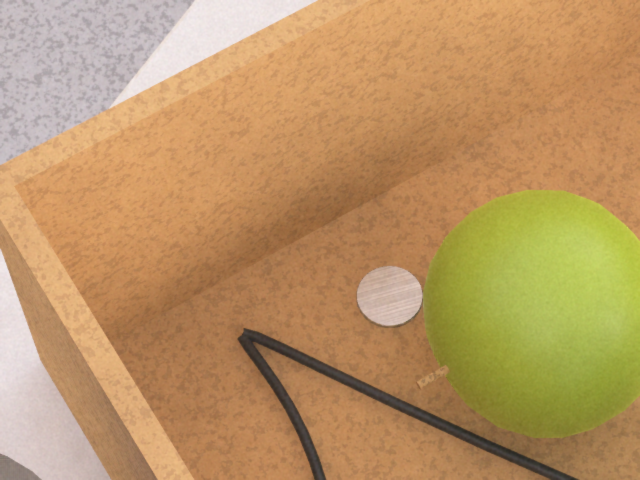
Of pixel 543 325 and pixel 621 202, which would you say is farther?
pixel 621 202

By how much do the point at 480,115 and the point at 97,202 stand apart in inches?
5.89

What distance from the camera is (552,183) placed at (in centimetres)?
67.7

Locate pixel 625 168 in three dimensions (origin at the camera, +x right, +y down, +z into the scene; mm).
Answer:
(101, -24, 679)

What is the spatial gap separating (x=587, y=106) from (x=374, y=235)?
86mm

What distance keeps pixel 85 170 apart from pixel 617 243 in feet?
0.503

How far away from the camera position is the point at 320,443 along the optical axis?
638 mm

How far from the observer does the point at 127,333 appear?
0.656 m

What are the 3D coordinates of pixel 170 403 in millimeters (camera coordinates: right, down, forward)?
(-47, 51, 645)

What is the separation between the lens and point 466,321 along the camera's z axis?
589 millimetres

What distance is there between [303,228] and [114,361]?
153mm

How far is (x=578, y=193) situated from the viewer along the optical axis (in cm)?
67.5

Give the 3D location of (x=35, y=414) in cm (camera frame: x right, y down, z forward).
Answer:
(-8.9, 5.5, 64.8)

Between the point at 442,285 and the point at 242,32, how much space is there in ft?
0.504

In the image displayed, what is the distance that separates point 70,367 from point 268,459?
3.48 inches

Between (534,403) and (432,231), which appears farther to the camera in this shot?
(432,231)

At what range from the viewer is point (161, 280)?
640 millimetres

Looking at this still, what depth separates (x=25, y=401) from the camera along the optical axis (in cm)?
65.0

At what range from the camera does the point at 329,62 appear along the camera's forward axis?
0.588m

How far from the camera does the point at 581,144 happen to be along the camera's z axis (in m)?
0.684
